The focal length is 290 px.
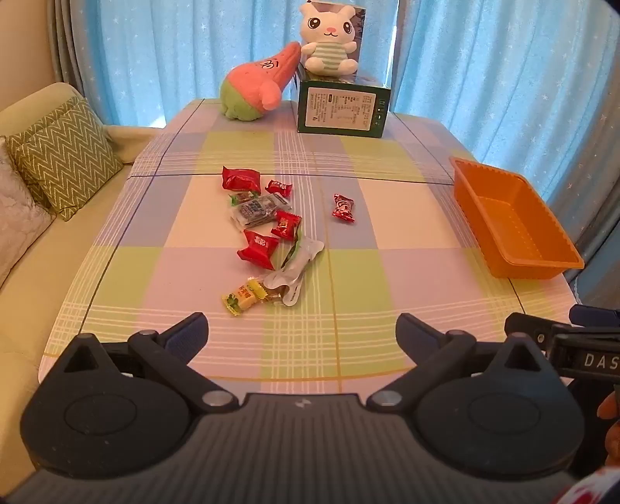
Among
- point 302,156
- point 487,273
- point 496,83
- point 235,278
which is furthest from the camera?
point 496,83

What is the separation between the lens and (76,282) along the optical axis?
304 millimetres

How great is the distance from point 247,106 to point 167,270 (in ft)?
1.465

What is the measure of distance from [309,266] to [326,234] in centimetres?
6.3

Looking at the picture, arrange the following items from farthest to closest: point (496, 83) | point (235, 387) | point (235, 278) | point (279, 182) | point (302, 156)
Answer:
point (496, 83), point (302, 156), point (279, 182), point (235, 278), point (235, 387)

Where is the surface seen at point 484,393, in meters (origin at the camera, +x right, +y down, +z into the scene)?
(0.044, 0.036, 0.053)

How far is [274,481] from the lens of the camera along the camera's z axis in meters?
0.037

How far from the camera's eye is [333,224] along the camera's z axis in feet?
1.382

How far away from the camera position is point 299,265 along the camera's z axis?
1.111 feet

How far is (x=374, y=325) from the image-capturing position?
311 millimetres

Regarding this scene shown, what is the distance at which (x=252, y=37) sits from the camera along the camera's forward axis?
0.791 meters

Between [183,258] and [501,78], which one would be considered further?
[501,78]

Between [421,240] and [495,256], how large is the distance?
0.119m

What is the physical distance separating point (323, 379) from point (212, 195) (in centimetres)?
32.5

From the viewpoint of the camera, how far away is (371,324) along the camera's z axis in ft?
1.024

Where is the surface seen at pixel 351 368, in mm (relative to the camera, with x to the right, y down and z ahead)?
(50, 126, 274)

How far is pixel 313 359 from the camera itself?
0.279 m

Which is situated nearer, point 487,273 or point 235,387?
point 235,387

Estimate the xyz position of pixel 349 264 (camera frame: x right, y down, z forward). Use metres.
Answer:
(0.061, 0.025, 0.372)

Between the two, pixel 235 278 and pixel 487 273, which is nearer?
pixel 235 278

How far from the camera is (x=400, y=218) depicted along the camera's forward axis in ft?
1.462

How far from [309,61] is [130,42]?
0.943 meters

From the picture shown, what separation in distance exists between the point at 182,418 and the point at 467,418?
0.061m
